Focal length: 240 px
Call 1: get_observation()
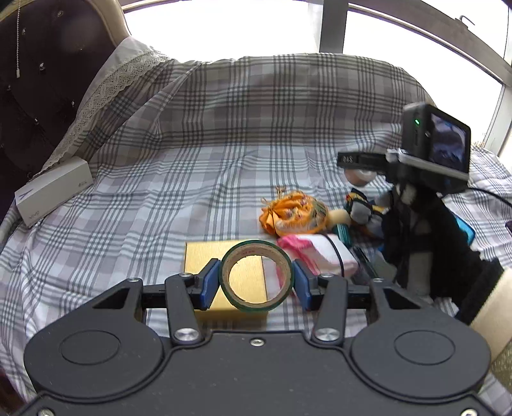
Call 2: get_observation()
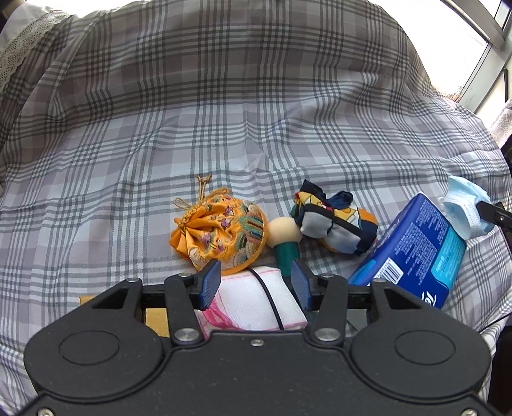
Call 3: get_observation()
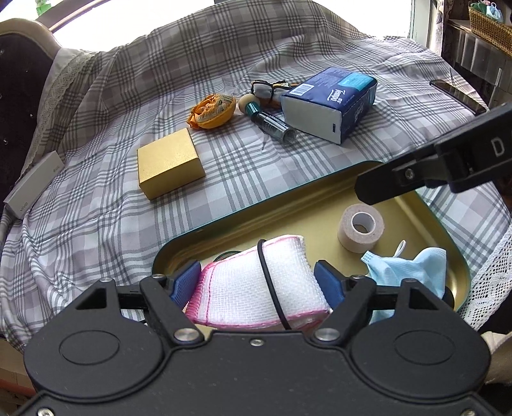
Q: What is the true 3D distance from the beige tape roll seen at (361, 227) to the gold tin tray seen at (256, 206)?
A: 12.1cm
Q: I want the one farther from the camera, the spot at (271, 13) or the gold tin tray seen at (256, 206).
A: the spot at (271, 13)
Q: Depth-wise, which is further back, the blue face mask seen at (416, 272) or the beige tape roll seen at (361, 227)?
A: the beige tape roll
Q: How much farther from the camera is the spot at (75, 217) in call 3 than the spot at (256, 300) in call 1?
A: 8.7cm
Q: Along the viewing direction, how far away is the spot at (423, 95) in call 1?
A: 49.3cm
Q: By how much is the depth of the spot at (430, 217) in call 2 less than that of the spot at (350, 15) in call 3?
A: 45.6cm
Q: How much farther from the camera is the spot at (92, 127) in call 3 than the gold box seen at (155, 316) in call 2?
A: 33.8cm
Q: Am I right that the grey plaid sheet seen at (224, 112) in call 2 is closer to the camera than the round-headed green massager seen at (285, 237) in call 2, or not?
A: no
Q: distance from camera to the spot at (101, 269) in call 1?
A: 27.2cm
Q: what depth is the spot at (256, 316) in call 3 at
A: 10.6cm
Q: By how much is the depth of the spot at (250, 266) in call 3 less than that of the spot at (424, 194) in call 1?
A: 4.7cm
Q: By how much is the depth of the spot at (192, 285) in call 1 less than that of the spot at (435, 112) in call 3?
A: 25.5cm
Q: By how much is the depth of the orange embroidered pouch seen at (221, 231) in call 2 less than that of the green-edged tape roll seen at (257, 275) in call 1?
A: 4.3cm
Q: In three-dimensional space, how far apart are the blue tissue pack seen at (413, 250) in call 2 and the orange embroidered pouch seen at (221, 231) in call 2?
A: 18.3cm
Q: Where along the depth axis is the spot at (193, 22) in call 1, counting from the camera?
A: 50.4cm
